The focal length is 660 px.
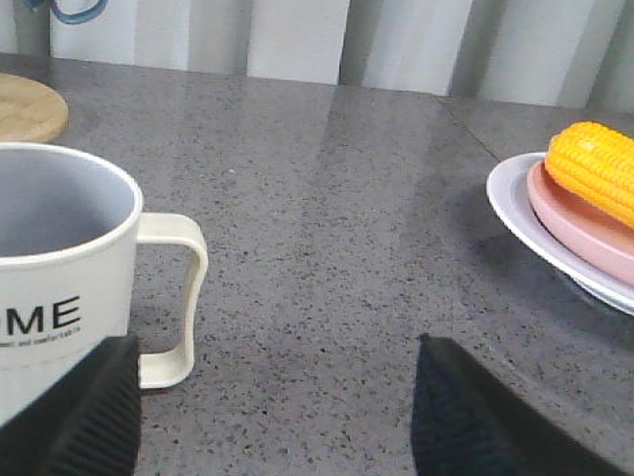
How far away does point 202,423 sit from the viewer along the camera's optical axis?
0.898ft

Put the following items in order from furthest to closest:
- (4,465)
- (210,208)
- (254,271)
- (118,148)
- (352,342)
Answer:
(118,148)
(210,208)
(254,271)
(352,342)
(4,465)

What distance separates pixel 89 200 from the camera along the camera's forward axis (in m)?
0.259

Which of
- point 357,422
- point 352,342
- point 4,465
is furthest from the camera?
point 352,342

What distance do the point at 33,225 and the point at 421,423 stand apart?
0.676 ft

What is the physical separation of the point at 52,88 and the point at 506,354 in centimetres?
42.0

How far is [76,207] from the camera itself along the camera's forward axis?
10.36 inches

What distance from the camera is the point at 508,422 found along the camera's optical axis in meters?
0.087

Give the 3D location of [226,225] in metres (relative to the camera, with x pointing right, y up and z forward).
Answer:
(-0.057, 0.008, 0.410)

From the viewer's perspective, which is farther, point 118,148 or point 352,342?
point 118,148

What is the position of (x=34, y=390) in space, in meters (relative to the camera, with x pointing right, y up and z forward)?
(-0.093, -0.050, 0.216)

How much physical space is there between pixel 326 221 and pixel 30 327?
25.6cm

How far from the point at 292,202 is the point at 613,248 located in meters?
0.197

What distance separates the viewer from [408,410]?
30.3cm

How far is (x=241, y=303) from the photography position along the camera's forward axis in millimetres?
347

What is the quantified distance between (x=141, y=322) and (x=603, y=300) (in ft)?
0.882

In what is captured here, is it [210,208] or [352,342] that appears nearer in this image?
[352,342]

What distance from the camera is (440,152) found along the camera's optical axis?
0.576 metres

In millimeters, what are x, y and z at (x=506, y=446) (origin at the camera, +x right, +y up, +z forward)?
(23, -25, 81)

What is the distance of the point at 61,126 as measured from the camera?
47.6 centimetres

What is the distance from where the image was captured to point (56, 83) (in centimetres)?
56.1

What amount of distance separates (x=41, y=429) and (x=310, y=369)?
0.238 m

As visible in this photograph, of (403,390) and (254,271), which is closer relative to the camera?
(403,390)
